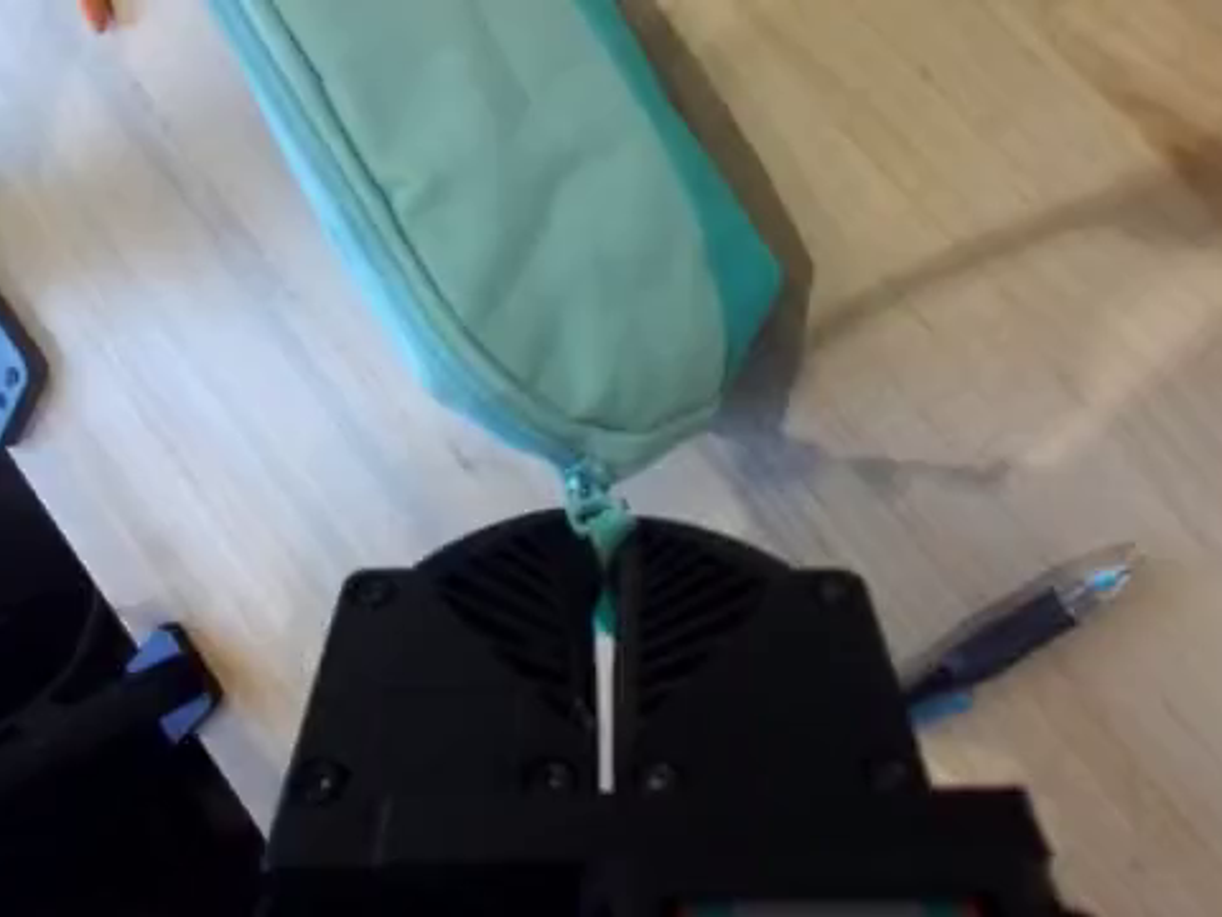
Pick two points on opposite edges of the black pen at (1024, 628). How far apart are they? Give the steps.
Physical size ≈ 1.6 cm
Edge pixels: (1004, 597), (1038, 651)
Apparent size = sqrt((1038 - 1004)^2 + (651 - 597)^2) = 64 px
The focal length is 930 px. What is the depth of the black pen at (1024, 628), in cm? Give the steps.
Depth = focal length * physical size / apparent size = 930 * 1.6 / 64 = 23.2 cm
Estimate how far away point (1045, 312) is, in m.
0.226
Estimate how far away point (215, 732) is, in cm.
44.4
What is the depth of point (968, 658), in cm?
24.7
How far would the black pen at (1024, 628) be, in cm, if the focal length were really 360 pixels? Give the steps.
Depth = focal length * physical size / apparent size = 360 * 1.6 / 64 = 9.0 cm
